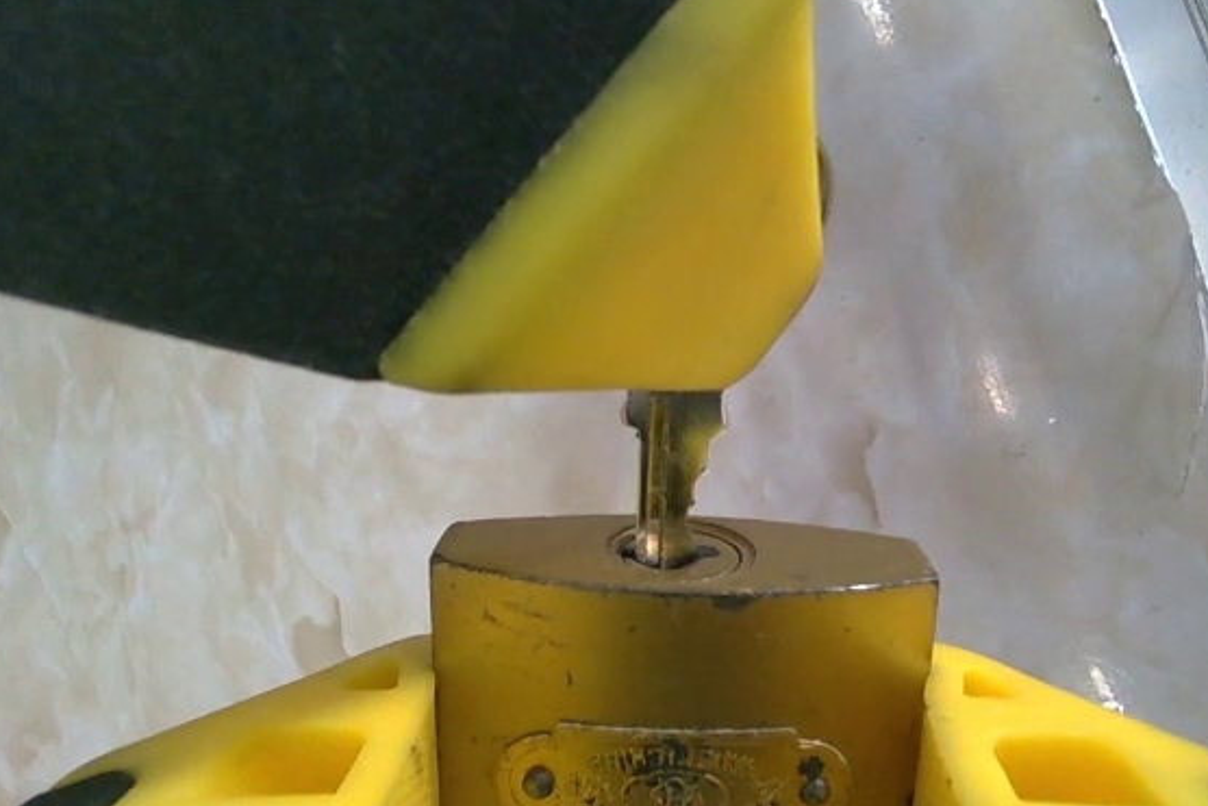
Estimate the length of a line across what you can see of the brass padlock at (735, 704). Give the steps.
Real size ≈ 4.4 cm
Edges: (437, 704), (922, 704)
Apparent size = 922 - 437 = 485 px
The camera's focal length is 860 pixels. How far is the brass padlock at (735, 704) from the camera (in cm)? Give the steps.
Distance = focal length * real size / apparent size = 860 * 4.4 / 485 = 7.8 cm
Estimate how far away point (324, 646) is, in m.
0.286
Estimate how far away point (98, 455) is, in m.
0.334
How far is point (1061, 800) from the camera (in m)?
0.068
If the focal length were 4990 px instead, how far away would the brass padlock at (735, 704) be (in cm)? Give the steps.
Distance = focal length * real size / apparent size = 4990 * 4.4 / 485 = 45.3 cm
